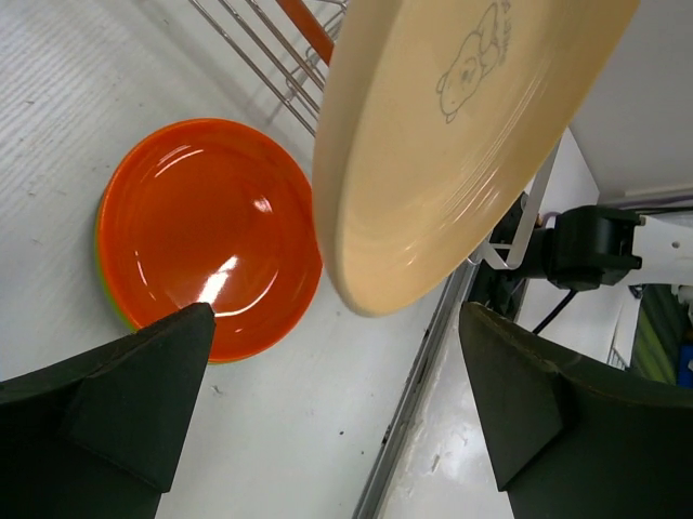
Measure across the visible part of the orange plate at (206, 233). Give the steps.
Physical span ≈ 15.2 cm
Edge pixels: (105, 187), (318, 284)
Apparent span = sqrt((318 - 105)^2 + (284 - 187)^2) = 234 px
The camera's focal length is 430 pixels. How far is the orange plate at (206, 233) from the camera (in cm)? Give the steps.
Depth = focal length * physical span / apparent span = 430 * 15.2 / 234 = 27.9 cm
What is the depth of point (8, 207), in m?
0.219
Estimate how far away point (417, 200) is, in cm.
19.6
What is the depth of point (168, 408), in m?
0.116
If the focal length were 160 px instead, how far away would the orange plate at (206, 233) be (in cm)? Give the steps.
Depth = focal length * physical span / apparent span = 160 * 15.2 / 234 = 10.4 cm
